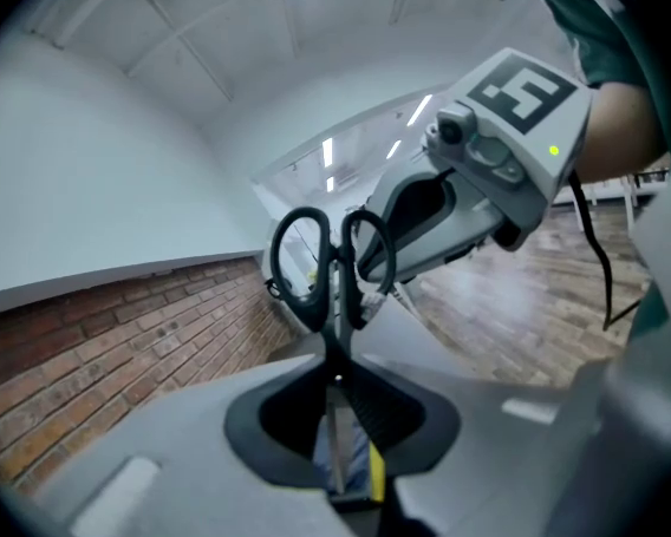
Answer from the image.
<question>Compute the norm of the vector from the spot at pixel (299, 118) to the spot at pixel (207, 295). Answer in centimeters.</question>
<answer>187.8</answer>
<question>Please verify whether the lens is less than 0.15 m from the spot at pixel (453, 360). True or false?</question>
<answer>false</answer>
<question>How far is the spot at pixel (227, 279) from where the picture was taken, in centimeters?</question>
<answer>108.2</answer>
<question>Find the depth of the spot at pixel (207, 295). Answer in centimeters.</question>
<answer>83.5</answer>
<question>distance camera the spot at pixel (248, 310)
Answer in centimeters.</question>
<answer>111.7</answer>
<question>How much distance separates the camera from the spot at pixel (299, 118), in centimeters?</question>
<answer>151.3</answer>
